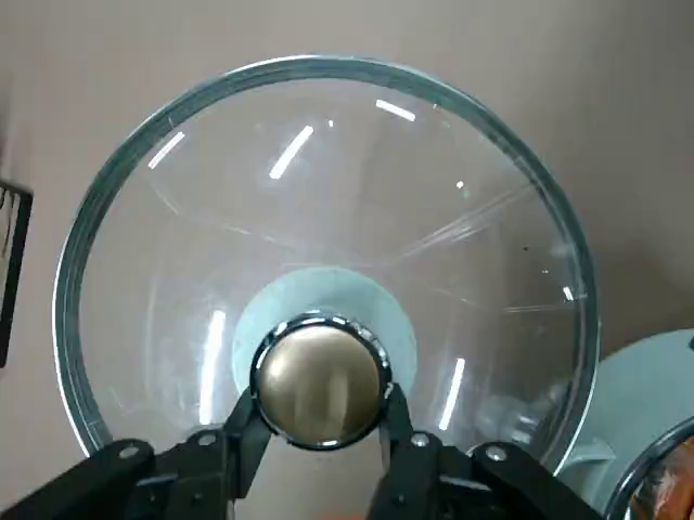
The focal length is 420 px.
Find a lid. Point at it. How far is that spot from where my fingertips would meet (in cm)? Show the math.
Where the fingertips would meet: at (326, 402), depth ~ 15.6 cm
Lid: at (181, 293), depth ~ 19.9 cm
Forward = object depth - fingertip depth = 19.9 - 15.6 = 4.3 cm
Right of the fingertips ~ -7.1 cm
Down from the fingertips ~ -3.8 cm
Straight-line distance = sqrt(forward**2 + right**2 + down**2) = sqrt(4.3**2 + (-7.1)**2 + (-3.8)**2) = 9.1 cm
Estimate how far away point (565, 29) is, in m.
0.357
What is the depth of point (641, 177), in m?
0.359
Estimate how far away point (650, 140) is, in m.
0.354
